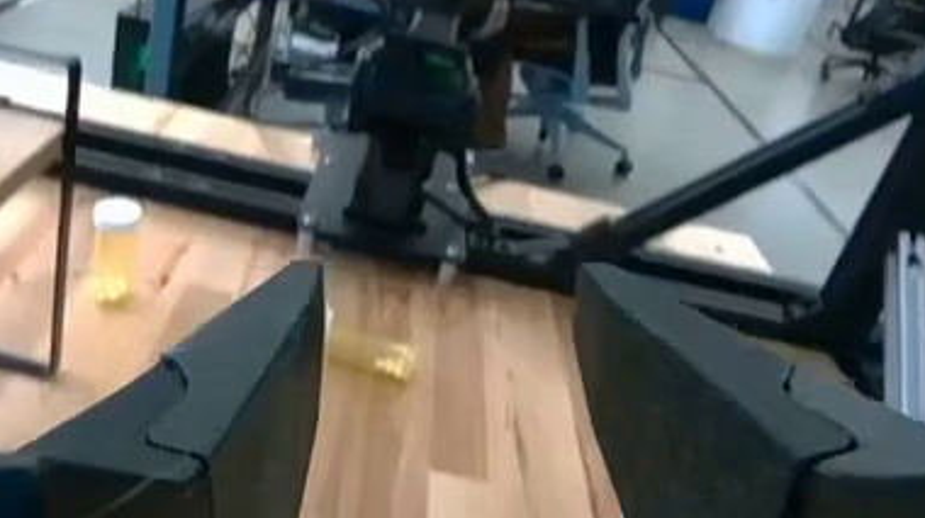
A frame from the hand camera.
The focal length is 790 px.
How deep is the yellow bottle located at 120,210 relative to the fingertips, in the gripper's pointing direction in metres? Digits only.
0.330

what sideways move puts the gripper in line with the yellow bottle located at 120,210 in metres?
0.171 to the left

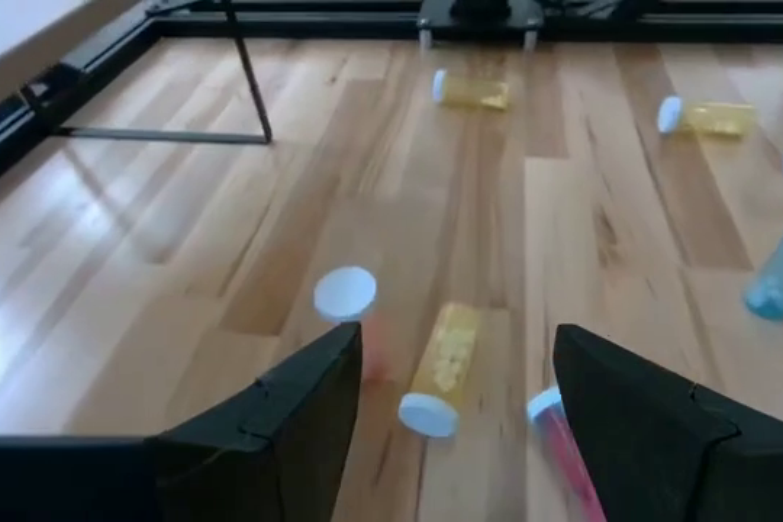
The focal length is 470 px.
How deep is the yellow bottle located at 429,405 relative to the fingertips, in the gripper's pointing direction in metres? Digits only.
0.072

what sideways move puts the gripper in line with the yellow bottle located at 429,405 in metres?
0.008 to the left

